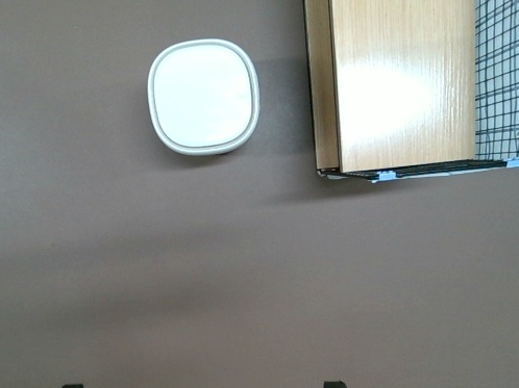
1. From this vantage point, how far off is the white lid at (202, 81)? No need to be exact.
47 centimeters
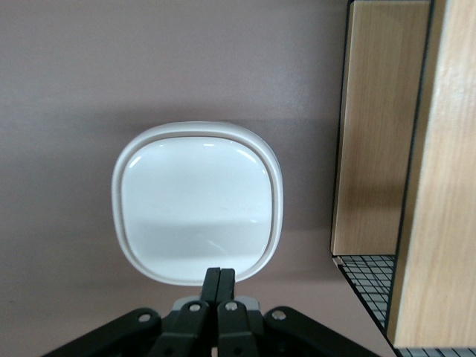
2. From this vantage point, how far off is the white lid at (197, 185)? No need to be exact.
22 centimeters
